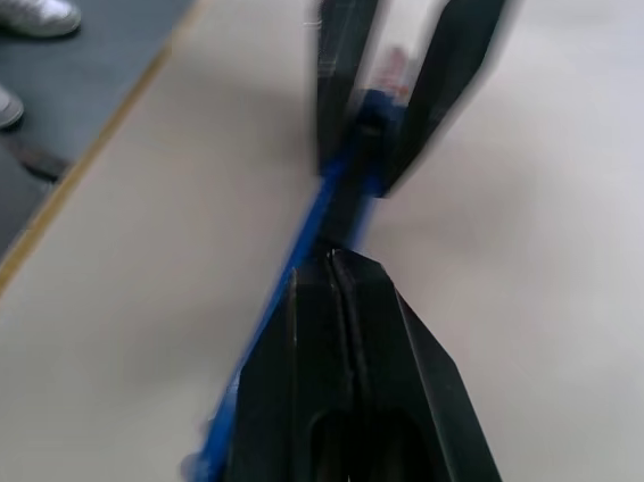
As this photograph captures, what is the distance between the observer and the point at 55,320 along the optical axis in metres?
0.093

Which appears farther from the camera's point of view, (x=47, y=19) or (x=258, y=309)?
(x=47, y=19)

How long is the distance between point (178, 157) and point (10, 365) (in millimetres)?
59

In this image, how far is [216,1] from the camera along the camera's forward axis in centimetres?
13.8

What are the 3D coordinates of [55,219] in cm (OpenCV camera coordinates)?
(-6.2, -0.5, 10.1)

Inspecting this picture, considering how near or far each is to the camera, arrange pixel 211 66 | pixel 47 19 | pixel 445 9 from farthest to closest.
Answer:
pixel 47 19, pixel 211 66, pixel 445 9

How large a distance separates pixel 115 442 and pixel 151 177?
61 mm

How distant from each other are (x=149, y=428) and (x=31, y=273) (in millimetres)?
43

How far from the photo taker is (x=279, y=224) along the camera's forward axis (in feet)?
0.363

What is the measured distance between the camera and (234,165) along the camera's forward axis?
0.378ft

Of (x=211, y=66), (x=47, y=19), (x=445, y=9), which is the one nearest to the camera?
(x=445, y=9)

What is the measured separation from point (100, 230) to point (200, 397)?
0.149 feet

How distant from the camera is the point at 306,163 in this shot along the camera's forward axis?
118 millimetres

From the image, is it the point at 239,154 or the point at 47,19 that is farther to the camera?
the point at 47,19

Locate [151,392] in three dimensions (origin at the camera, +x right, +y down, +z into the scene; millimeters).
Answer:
(-35, 31, 90)

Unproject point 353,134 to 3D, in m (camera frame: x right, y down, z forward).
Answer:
(0.008, -0.028, 0.117)

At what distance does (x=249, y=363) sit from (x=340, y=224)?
50mm

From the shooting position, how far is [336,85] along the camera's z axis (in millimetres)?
104

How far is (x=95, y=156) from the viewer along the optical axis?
11.0 centimetres

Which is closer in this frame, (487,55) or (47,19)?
(487,55)

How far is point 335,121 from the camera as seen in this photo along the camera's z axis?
0.357 feet

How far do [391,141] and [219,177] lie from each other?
0.149ft

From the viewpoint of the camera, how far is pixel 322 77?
0.104m
